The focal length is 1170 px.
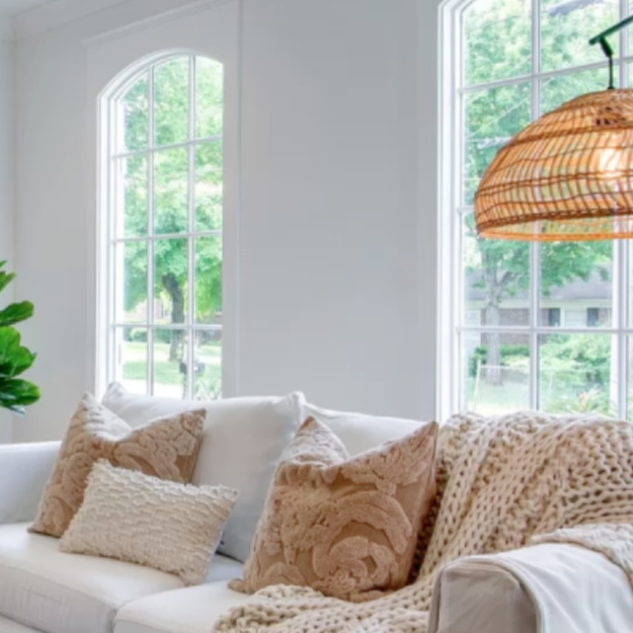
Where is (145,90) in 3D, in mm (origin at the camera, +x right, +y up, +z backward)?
(-826, 1088, -5673)

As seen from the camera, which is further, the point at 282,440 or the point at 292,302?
the point at 292,302

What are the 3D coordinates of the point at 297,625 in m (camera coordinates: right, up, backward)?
(-0.04, -0.64, -2.40)

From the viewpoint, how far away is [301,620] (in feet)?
7.94

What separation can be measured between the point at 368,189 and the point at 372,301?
42 centimetres

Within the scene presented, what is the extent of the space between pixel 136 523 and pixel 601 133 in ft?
5.43

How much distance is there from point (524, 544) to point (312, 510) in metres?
0.52

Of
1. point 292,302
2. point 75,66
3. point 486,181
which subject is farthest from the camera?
point 75,66

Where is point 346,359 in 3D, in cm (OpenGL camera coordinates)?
(12, -16, -444)

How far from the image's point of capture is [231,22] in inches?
197

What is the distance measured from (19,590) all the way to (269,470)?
0.74 meters

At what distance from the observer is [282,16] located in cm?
476

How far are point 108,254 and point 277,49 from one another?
5.20 ft

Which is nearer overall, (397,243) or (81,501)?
(81,501)

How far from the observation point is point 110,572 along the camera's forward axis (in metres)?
2.97

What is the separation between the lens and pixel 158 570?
3.01m

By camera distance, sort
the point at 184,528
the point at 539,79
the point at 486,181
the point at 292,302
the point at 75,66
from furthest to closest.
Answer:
the point at 75,66 → the point at 292,302 → the point at 539,79 → the point at 184,528 → the point at 486,181

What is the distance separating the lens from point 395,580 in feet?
8.61

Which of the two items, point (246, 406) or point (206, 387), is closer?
point (246, 406)

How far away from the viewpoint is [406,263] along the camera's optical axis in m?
4.21

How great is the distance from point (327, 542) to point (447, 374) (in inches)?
60.7

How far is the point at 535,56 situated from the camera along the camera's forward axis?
392cm

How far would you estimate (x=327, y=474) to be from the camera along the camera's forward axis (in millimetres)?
2752
